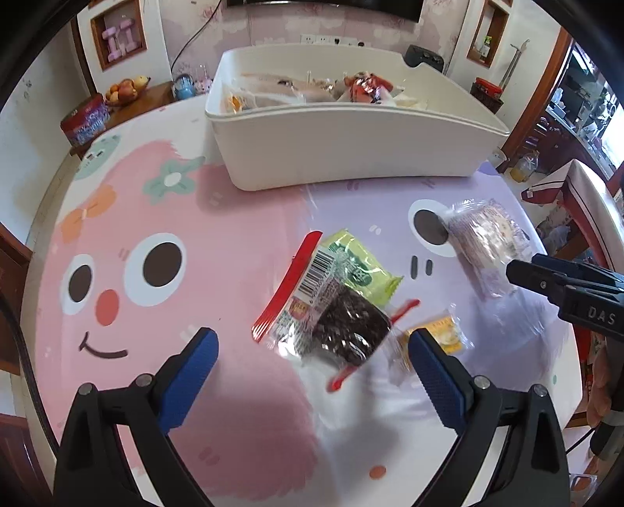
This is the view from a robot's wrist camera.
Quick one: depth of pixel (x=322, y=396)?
Its depth is about 13.9 cm.
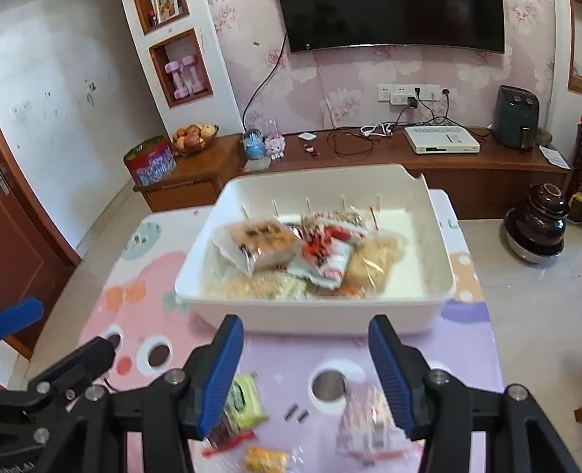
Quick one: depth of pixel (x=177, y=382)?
Its depth is about 7.2 cm.
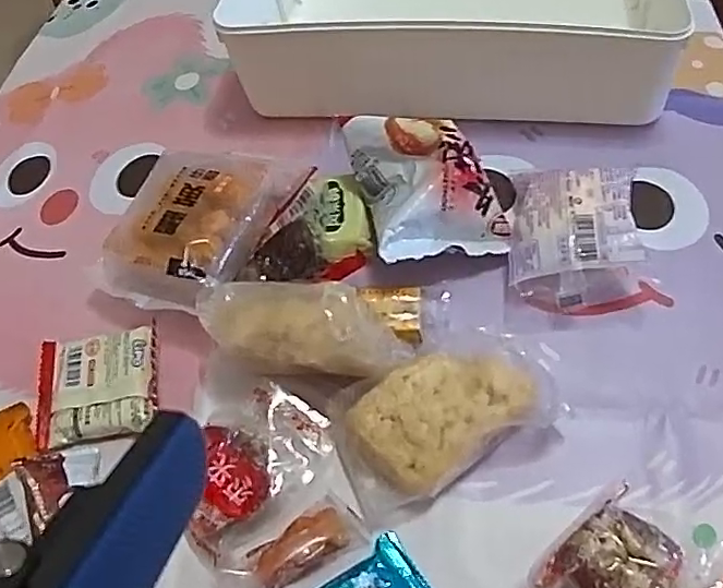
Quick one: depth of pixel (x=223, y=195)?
Its depth is about 37.7 cm.
